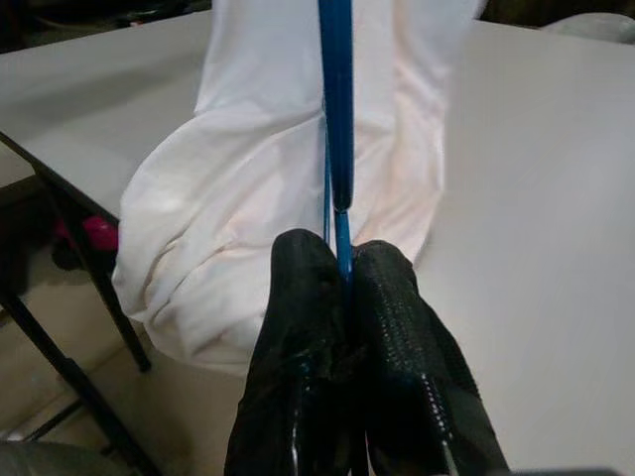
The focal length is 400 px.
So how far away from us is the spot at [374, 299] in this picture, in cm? 7.1 centimeters.
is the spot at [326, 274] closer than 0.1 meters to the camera Yes.
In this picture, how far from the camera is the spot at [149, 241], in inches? 8.6 inches.
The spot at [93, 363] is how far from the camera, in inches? 34.7 inches.
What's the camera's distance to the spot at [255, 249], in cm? 21.5 centimeters.
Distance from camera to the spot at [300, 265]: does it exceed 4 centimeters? Yes.
